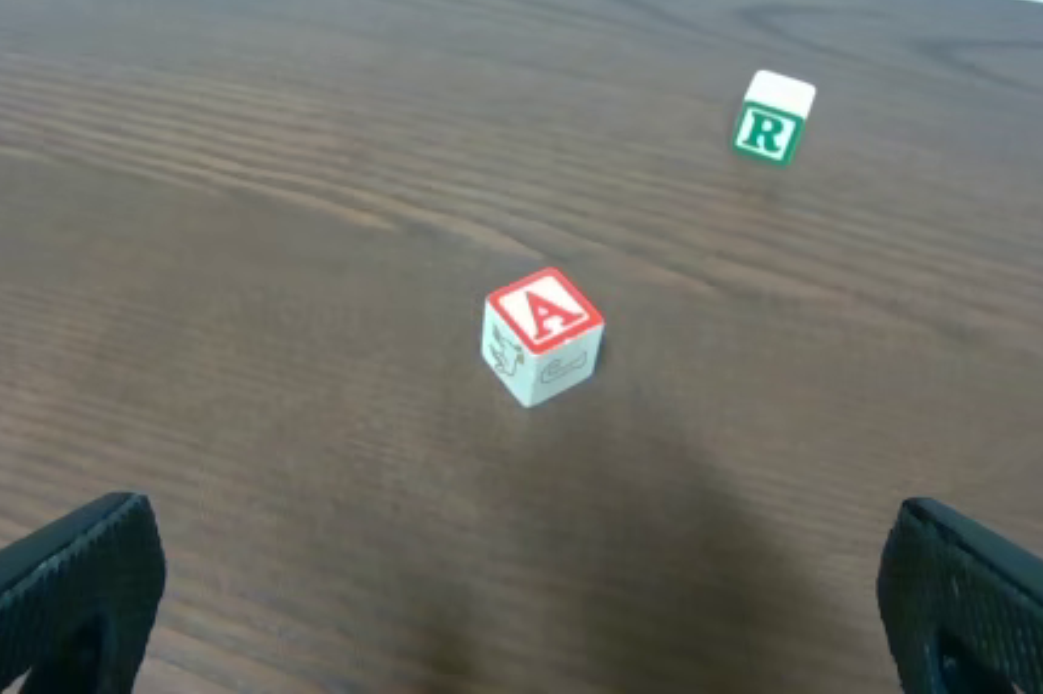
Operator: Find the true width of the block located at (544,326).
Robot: 4.2 centimetres
